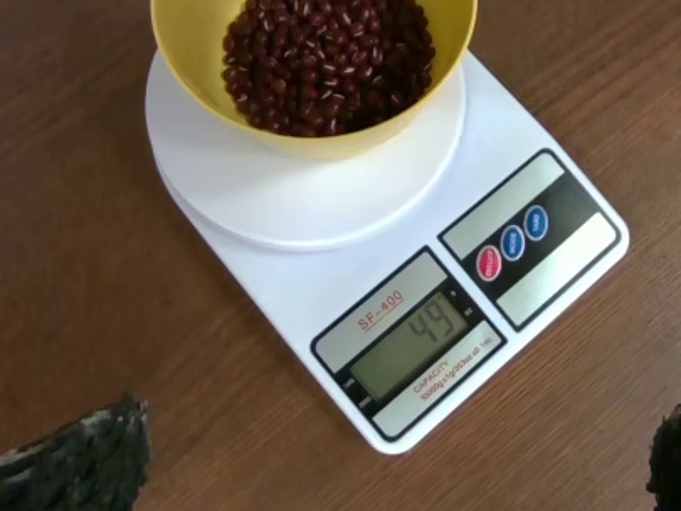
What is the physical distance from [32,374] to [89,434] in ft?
0.71

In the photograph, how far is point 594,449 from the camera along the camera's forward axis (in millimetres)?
235

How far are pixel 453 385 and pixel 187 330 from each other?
0.414 feet

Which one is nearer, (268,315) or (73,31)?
(268,315)

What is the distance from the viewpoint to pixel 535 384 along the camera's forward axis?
0.800 feet

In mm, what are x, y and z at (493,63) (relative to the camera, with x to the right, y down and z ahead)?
(80, -101, 278)

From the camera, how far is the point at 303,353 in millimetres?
238

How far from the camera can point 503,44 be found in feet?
0.92

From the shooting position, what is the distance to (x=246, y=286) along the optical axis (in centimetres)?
24.5

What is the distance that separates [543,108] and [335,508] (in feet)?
0.71

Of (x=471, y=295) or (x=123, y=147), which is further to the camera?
(x=123, y=147)

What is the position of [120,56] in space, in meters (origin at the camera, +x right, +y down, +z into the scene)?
(-0.115, -0.105, 0.302)

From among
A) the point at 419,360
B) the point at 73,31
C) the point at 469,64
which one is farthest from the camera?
the point at 73,31

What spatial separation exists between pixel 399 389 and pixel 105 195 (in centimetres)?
17.4

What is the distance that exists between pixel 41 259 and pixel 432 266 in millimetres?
190

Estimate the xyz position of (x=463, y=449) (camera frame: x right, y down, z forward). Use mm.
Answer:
(55, 88, 242)

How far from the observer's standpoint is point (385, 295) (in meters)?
0.24

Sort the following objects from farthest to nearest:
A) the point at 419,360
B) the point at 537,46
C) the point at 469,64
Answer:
the point at 537,46 > the point at 469,64 > the point at 419,360

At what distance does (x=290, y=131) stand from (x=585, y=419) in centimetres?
18.4

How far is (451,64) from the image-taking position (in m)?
0.19

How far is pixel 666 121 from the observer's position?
0.26 meters

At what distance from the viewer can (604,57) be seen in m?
0.27

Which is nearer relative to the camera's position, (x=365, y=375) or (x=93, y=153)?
(x=365, y=375)
